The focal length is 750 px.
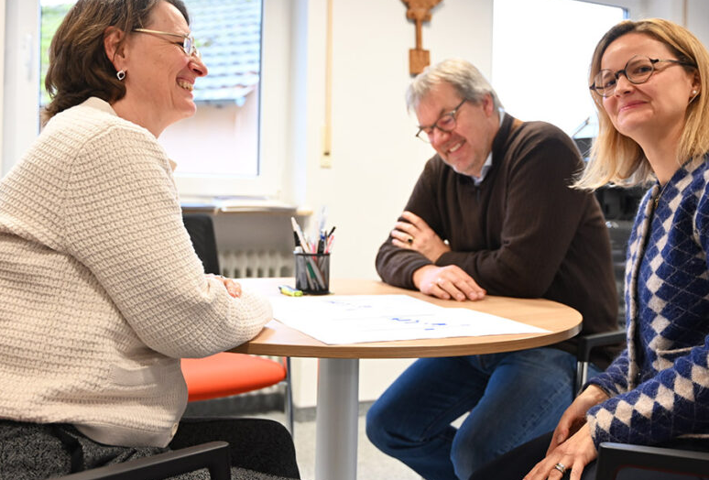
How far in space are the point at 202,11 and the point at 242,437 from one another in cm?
233

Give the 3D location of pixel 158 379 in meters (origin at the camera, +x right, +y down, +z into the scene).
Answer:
(-0.29, 0.21, 1.15)

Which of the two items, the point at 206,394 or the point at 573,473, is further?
the point at 206,394

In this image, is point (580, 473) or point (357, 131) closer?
point (580, 473)

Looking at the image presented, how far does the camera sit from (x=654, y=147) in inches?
50.5

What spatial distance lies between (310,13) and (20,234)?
94.5 inches

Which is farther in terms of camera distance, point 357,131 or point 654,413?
point 357,131

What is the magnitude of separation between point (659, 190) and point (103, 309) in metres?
0.93

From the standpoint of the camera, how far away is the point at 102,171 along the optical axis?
1057 millimetres

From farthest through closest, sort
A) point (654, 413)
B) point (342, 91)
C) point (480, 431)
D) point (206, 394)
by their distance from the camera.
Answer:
point (342, 91), point (206, 394), point (480, 431), point (654, 413)

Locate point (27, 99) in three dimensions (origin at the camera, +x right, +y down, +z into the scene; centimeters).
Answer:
(-129, -56, 299)

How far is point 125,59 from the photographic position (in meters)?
1.31

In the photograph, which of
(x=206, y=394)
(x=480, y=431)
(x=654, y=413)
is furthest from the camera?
(x=206, y=394)

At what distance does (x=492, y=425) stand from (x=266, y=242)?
1.92m

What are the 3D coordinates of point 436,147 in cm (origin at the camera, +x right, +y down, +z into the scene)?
(23, -26, 209)

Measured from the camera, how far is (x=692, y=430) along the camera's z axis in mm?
1065

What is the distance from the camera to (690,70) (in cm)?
126

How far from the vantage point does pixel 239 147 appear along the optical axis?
341 centimetres

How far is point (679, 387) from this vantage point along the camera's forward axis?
1.05m

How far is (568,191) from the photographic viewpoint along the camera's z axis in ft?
5.94

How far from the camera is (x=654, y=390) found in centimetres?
108

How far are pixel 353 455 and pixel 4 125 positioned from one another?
2122 millimetres

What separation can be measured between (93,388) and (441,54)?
281 cm
